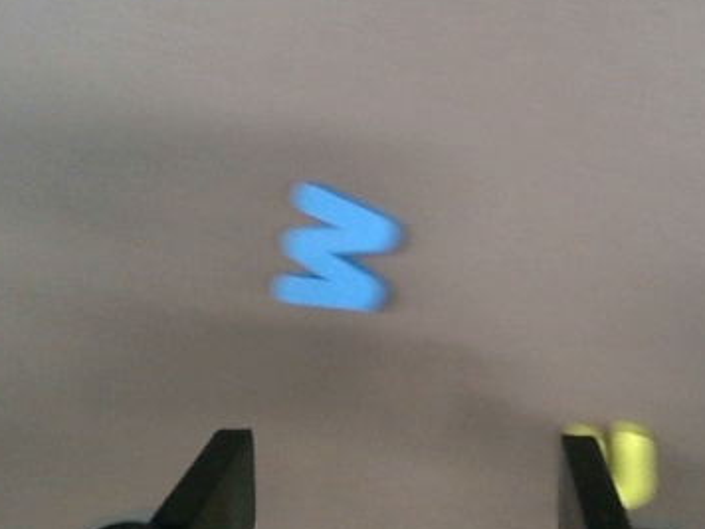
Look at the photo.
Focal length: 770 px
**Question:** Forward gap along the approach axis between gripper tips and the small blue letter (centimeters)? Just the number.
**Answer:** 7.5

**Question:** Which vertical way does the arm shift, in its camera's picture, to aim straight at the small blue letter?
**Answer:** up

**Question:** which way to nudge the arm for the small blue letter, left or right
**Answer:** left

